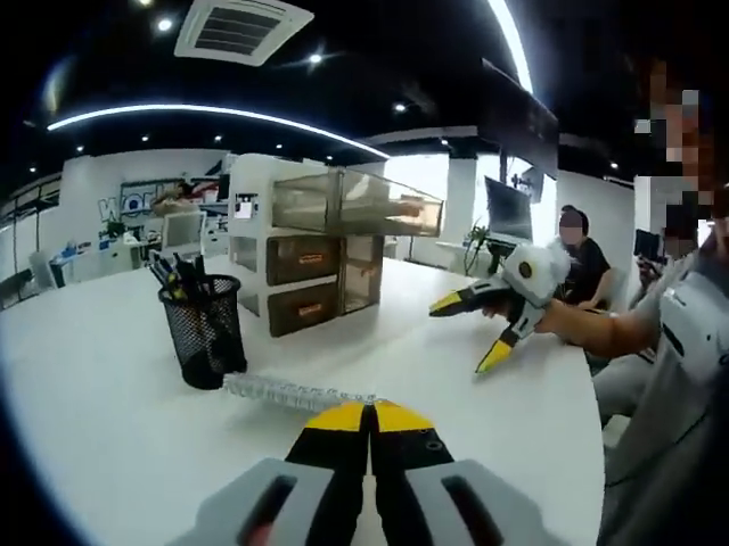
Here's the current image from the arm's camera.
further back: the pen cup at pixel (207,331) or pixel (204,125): Pixel (204,125)
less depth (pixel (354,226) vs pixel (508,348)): Pixel (354,226)
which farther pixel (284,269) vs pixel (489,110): Pixel (489,110)
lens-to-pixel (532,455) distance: 0.13 m
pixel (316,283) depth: 0.32 m
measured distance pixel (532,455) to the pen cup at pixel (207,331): 0.31 m
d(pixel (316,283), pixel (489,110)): 0.83 m
